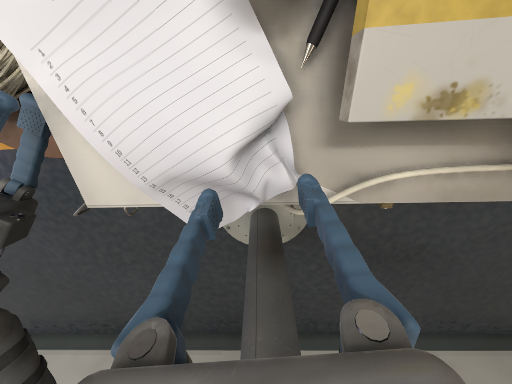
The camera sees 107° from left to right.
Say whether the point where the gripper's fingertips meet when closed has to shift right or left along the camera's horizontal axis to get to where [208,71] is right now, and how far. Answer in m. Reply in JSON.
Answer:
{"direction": "left", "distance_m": 0.045}

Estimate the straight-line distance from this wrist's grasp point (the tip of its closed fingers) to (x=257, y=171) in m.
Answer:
0.04

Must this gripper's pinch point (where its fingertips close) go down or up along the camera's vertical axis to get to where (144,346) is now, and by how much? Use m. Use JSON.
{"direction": "down", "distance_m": 0.047}

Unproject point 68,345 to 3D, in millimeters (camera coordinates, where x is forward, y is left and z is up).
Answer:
(1678, 1658, -1357)

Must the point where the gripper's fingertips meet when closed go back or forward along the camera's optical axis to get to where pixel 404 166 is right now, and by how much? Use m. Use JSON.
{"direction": "forward", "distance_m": 0.045}

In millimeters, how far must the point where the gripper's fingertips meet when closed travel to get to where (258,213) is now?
764

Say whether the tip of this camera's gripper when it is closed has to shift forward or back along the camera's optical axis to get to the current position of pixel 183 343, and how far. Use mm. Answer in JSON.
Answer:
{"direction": "back", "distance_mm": 99}

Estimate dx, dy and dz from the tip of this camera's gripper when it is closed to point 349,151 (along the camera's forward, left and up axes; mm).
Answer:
(38, -103, 51)

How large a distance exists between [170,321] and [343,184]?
0.22 metres

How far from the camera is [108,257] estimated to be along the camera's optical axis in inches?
52.23

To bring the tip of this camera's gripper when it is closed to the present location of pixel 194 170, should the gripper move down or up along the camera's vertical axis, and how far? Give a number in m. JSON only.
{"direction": "up", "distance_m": 0.027}

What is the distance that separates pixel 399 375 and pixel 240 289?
1589mm

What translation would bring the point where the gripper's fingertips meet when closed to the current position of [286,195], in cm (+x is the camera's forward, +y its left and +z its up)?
(6.4, -3.6, 0.1)

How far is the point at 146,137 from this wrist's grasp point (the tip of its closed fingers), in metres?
0.12

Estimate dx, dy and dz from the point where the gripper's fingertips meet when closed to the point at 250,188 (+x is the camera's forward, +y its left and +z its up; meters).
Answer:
(0.030, 0.008, 0.009)

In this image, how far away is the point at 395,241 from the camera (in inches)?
48.44

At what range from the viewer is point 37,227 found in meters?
1.22

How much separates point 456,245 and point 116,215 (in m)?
2.18

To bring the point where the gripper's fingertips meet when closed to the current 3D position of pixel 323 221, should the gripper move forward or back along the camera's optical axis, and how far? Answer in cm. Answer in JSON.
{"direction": "back", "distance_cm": 6.1}

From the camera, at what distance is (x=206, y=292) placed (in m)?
1.48
